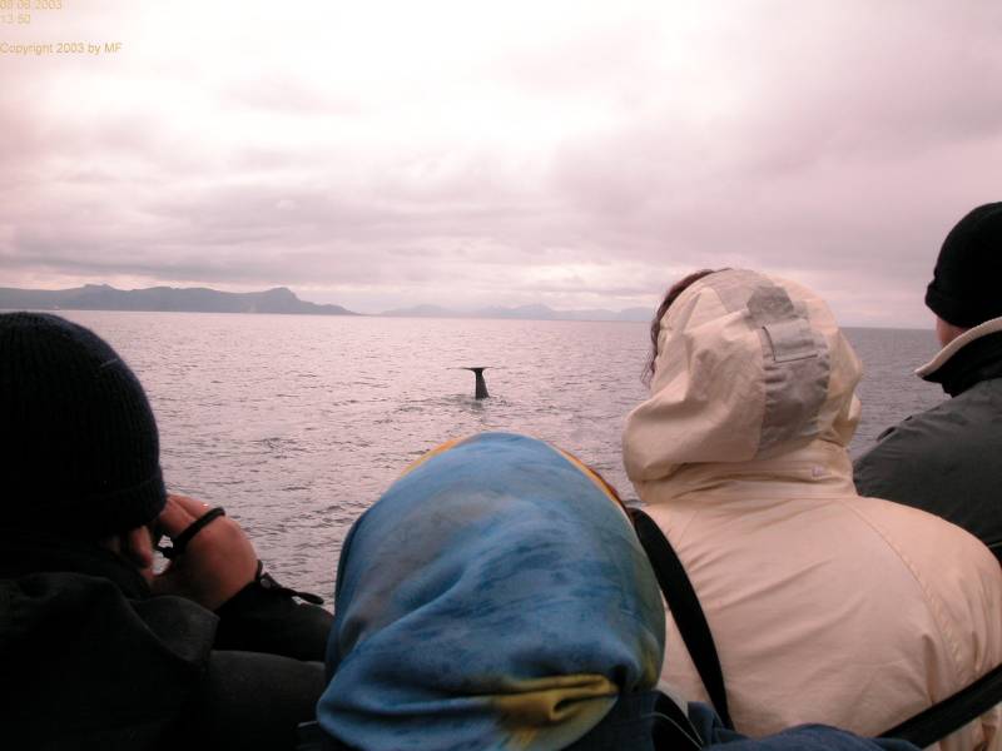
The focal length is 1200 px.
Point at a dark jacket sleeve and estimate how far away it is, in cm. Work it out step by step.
Pixel: (273, 622)
Endpoints: (216, 611), (330, 632)
Size in the image = √((330 − 216)² + (632 − 611)²) = 116 px
Actual size ≈ 12.7 cm
Depth = focal length × actual size ÷ size in the image = 1200 × 12.7 ÷ 116 = 131.4 cm
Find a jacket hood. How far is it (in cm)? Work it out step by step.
Pixel: (743, 377)
Endpoints: (623, 442), (836, 327)
Size in the image = √((836 − 623)² + (442 − 327)²) = 242 px
Actual size ≈ 26.4 cm
Depth = focal length × actual size ÷ size in the image = 1200 × 26.4 ÷ 242 = 130.9 cm
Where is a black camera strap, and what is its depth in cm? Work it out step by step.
Pixel: (685, 608)
Endpoints: (638, 508), (733, 729)
Size in the image = √((733 − 638)² + (729 − 508)²) = 241 px
Actual size ≈ 25.7 cm
Depth = focal length × actual size ÷ size in the image = 1200 × 25.7 ÷ 241 = 128.0 cm
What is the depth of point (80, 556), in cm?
112.7
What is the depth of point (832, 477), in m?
1.379
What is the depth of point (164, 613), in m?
1.111
